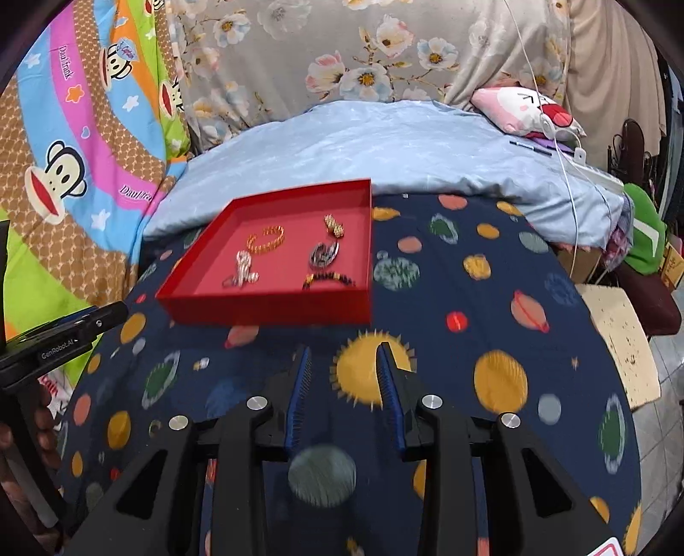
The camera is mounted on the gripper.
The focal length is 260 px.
Point column 299, row 75 has a depth from the camera of 0.836 metres.
Between the pink plush toy located at column 525, row 106 and the red tray located at column 272, row 306, the object deeper in the scene is the pink plush toy.
By my estimate, the silver clip located at column 324, row 255 is 0.313 metres from the camera.
Out of point column 207, row 352 and point column 442, row 190, closest to the camera is point column 207, row 352.
